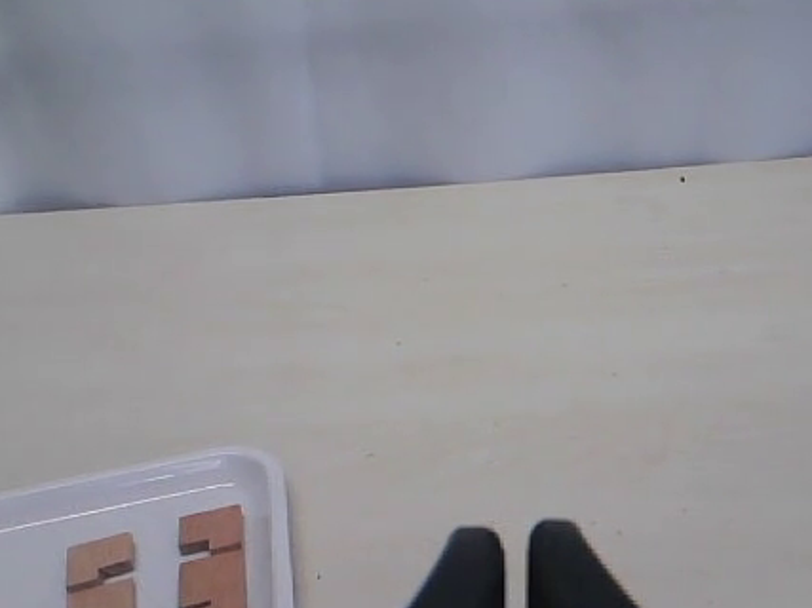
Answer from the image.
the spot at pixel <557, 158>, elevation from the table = 23 millimeters.
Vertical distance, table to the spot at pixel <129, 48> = 124 millimeters.
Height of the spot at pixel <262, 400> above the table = 0 millimeters.
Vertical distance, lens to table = 274 millimeters.
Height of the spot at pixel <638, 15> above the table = 121 millimeters.
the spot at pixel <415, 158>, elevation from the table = 32 millimeters.
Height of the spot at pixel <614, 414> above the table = 0 millimeters.
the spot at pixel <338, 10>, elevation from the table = 139 millimeters.
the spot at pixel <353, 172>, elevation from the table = 23 millimeters.
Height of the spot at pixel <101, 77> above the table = 107 millimeters.
